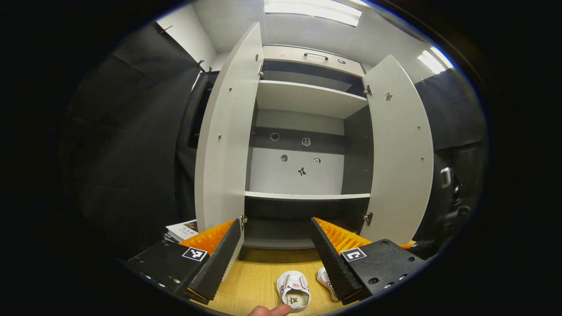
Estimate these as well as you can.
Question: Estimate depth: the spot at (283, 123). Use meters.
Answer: ~0.695 meters

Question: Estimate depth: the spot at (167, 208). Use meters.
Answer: ~0.575 meters

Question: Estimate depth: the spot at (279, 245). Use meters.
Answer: ~0.369 meters

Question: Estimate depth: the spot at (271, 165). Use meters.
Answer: ~0.687 meters

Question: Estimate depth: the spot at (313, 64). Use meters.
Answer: ~0.472 meters

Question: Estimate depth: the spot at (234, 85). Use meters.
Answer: ~0.212 meters

